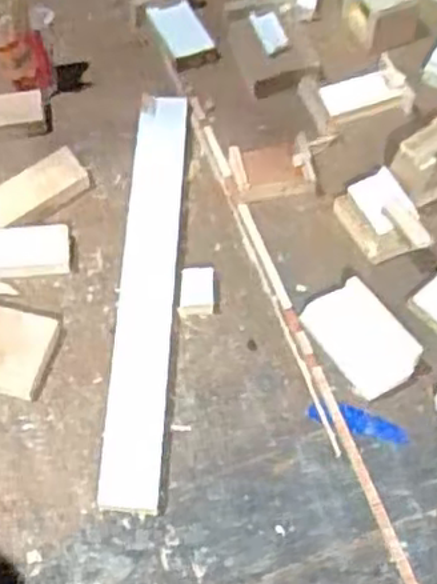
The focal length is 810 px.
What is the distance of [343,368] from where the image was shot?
66.3 centimetres

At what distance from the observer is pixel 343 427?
25.05 inches

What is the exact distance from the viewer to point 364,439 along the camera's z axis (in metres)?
0.633

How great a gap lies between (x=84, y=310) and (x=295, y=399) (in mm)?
196

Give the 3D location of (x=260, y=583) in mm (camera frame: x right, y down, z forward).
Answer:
(31, 211, 571)

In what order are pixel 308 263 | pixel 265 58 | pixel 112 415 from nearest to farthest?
pixel 112 415
pixel 308 263
pixel 265 58

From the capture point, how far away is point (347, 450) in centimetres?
62.7

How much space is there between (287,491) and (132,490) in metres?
0.127

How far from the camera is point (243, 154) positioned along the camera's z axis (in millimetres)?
770

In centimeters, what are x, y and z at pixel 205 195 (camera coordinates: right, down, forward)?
(-1.2, -8.8, 76.3)

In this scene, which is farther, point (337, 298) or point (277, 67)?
point (277, 67)

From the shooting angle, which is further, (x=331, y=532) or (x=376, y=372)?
(x=376, y=372)

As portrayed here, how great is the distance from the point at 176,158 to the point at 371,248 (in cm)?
20.1

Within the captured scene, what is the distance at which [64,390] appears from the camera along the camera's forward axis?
65.9 centimetres

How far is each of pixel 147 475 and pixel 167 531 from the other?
0.080 m

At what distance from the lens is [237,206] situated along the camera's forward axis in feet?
2.487

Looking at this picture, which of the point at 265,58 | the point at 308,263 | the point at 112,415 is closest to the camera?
the point at 112,415

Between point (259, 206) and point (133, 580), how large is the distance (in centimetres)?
36.0

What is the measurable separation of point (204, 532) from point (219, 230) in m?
0.279

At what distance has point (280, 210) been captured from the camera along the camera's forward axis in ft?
2.497

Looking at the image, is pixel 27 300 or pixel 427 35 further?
pixel 427 35

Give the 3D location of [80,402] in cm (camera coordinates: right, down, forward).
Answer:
(-11.2, 8.9, 65.4)

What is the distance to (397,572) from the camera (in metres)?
0.572
